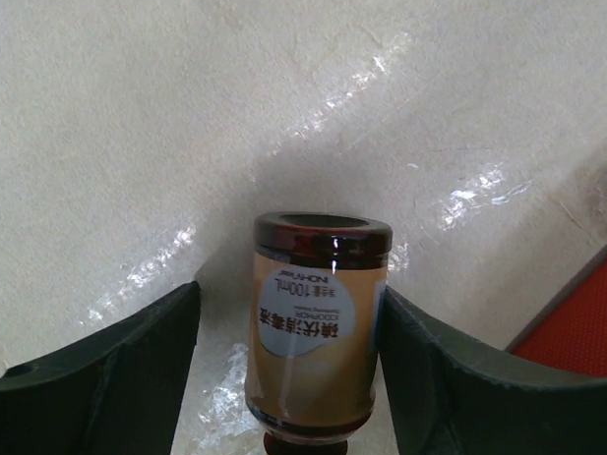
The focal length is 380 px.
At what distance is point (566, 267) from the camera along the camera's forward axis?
0.500ft

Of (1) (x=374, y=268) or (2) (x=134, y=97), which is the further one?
(2) (x=134, y=97)

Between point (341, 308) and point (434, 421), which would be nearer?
point (434, 421)

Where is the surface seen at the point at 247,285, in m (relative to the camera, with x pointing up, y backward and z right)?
(-0.023, -0.151, -0.022)

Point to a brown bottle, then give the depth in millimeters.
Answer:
(315, 343), 112 millimeters

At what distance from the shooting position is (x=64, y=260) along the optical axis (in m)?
0.148

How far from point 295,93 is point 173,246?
0.074 m

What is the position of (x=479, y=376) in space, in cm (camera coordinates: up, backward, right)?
(-2.5, -6.3, 2.9)

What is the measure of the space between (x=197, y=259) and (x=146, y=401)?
62mm

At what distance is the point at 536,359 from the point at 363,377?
76 mm

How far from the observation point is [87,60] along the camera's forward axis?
0.451 feet

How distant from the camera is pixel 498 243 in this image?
0.493 feet

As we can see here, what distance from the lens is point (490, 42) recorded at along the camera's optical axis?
0.456ft

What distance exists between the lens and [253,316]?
12.3cm

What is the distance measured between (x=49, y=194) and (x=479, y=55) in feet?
0.553

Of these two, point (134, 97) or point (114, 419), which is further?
point (134, 97)

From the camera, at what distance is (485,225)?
0.149m

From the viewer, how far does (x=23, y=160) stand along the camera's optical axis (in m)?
0.142
